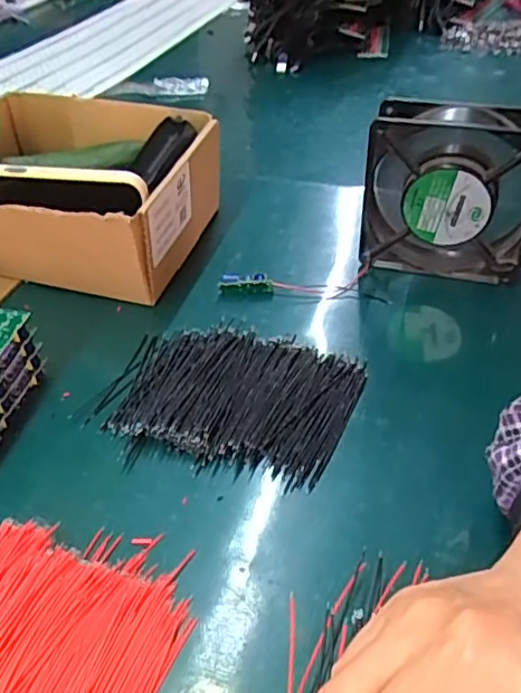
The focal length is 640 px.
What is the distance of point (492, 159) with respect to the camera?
18.48 inches

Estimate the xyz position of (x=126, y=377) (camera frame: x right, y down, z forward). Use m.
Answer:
(-0.092, 0.022, 0.436)

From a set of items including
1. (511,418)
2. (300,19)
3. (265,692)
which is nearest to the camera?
(265,692)

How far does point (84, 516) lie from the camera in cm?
35.4

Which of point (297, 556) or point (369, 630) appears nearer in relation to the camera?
point (369, 630)

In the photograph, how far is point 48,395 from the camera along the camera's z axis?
1.415 feet

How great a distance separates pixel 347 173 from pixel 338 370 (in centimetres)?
26.7

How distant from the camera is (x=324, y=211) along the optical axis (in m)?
0.584

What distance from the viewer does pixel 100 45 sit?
103.6cm

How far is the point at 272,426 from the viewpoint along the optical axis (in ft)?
1.282

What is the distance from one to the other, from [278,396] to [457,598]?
0.201 m

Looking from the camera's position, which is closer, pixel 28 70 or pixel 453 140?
pixel 453 140

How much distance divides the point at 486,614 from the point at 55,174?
39.1 cm

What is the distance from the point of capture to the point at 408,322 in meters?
0.544

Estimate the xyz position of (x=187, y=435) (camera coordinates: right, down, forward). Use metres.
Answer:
(-0.044, 0.054, 0.381)

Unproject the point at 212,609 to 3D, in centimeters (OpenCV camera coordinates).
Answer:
(-2.4, 13.1, 31.1)

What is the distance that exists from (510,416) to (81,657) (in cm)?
24.0

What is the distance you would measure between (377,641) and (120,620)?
13.5cm

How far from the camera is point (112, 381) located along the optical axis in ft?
1.427

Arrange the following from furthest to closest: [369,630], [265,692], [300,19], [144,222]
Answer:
[300,19] > [144,222] > [265,692] > [369,630]

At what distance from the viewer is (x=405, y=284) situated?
1.702 feet

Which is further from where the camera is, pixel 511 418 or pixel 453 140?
pixel 453 140

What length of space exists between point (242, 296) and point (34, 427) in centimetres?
18.4
